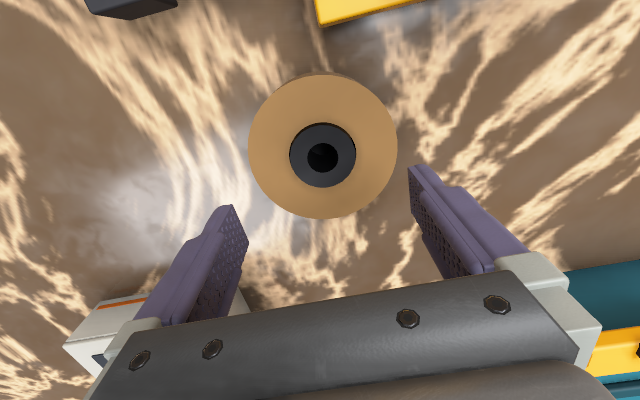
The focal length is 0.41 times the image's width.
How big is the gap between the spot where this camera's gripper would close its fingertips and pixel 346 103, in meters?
0.073

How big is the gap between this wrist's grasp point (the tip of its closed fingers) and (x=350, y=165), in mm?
55

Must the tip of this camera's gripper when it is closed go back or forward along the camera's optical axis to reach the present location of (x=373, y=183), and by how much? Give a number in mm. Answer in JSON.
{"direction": "forward", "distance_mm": 53}

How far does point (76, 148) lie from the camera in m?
0.227

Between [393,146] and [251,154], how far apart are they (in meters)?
0.100

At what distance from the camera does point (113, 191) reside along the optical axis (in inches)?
9.70

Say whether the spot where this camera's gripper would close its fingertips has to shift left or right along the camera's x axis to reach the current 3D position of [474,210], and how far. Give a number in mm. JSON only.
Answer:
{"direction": "right", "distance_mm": 54}

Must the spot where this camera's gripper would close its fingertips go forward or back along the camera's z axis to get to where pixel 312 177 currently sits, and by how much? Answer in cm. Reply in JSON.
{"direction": "forward", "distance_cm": 4.6}

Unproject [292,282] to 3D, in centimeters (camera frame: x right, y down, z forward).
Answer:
(-3.0, 9.0, 30.1)

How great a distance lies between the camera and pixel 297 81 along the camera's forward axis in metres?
0.173

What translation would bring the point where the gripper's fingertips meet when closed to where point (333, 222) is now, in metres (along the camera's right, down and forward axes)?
(0.011, 0.017, 0.111)

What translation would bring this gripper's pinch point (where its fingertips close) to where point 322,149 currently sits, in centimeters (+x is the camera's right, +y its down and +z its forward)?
(0.1, -4.6, 7.6)

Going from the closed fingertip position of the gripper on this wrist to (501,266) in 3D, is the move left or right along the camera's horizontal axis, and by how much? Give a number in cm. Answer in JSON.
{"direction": "right", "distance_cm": 4.7}

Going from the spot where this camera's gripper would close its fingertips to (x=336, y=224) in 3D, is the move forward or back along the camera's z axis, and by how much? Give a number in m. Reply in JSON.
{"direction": "forward", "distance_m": 0.112}

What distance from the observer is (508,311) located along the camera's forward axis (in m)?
0.054

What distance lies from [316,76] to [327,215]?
10.2 cm

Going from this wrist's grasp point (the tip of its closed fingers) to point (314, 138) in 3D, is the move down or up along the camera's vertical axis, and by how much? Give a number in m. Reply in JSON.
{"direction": "up", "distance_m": 0.046}

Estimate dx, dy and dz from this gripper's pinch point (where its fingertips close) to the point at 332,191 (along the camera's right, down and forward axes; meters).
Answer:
(0.008, -0.011, 0.056)

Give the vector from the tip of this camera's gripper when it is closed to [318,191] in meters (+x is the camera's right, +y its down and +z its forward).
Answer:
(-0.003, -0.011, 0.056)

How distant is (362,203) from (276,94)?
10.1 centimetres
